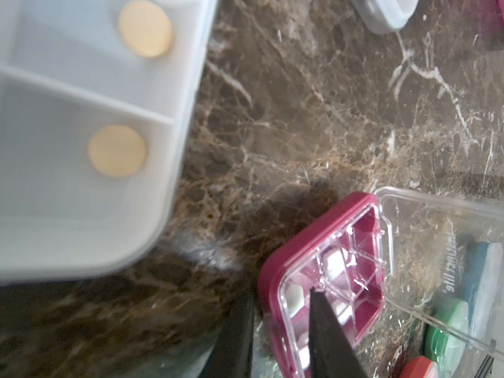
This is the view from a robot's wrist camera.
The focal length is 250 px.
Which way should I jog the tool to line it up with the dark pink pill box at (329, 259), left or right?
right
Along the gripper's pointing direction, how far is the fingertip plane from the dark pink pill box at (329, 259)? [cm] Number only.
2.2
